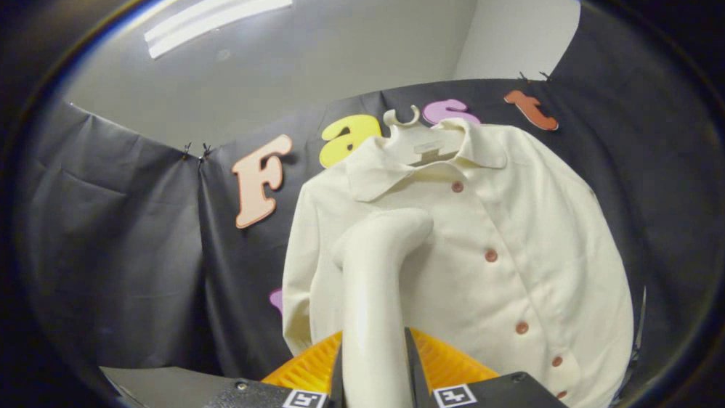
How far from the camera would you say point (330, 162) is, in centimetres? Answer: Somewhere near 76.8 cm.
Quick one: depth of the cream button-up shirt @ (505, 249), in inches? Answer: I'd estimate 8.2 in.
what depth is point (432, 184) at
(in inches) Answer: Somewhere near 11.0 in.
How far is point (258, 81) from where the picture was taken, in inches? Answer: The camera is 61.5 in from point (258, 81).
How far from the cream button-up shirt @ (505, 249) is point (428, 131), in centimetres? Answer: Roughly 23.3 cm.
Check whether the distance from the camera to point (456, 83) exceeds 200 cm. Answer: no
